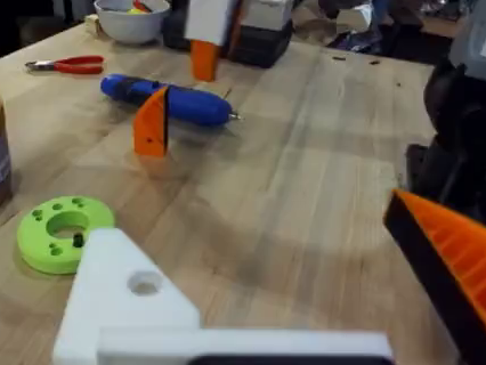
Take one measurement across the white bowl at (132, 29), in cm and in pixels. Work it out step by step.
Actual span ≈ 12.1 cm
Opposite edges: (99, 19), (162, 19)
Apparent span = 162 - 99 = 63 px
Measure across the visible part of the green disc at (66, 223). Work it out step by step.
Actual span ≈ 8.6 cm
Opposite edges: (31, 266), (89, 197)
Apparent span = sqrt((89 - 31)^2 + (266 - 197)^2) = 90 px
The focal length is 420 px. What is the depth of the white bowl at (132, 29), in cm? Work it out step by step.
Depth = focal length * actual span / apparent span = 420 * 12.1 / 63 = 80.7 cm
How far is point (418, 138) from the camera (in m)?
0.603
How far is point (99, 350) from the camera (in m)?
0.104
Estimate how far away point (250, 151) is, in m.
0.546
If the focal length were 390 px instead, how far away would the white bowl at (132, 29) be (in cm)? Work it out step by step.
Depth = focal length * actual span / apparent span = 390 * 12.1 / 63 = 74.9 cm
